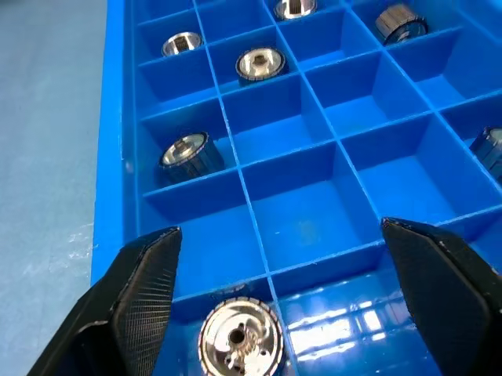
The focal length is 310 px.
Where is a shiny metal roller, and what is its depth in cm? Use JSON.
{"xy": [241, 342], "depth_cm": 11.9}
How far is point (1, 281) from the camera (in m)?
0.178
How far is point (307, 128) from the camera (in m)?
0.197
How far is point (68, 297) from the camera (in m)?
0.166
